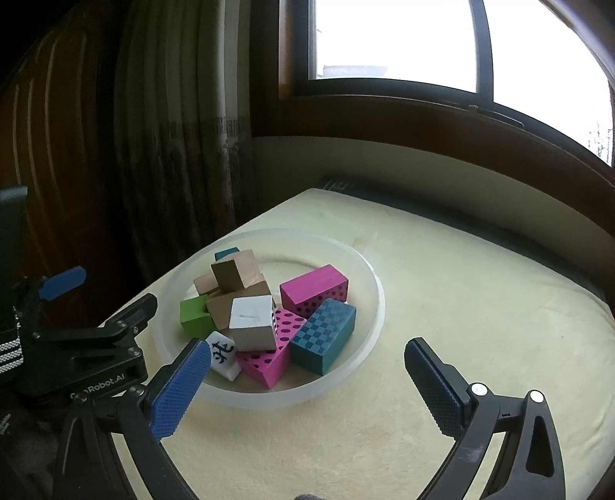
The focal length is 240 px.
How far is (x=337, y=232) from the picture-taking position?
0.355 meters

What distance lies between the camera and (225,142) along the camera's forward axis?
55.3 cm

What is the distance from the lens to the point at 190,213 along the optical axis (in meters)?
0.668

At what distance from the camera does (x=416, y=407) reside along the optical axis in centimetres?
14.4

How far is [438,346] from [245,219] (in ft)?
2.177

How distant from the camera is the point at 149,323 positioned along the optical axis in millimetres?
209

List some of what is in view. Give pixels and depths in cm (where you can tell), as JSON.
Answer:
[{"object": "bare wood cube", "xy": [233, 274], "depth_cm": 19.6}, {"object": "green block", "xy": [194, 315], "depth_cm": 19.3}, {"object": "teal checkered brick", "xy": [323, 335], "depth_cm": 17.4}, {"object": "dark-framed window", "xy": [384, 39]}]

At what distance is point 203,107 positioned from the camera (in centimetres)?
50.5

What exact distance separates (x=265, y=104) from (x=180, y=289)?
586mm

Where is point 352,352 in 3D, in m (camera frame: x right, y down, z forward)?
(0.037, 0.071, 0.189)

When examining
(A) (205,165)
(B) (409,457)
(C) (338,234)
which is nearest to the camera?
(B) (409,457)

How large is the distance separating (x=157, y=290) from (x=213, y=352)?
0.140 m

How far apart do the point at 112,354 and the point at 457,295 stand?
1.049ft

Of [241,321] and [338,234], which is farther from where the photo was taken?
[338,234]

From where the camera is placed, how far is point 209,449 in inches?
4.79

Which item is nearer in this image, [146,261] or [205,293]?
[205,293]

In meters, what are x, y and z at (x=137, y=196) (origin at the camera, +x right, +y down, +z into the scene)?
(-0.558, -0.234, 0.603)

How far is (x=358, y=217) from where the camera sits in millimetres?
395
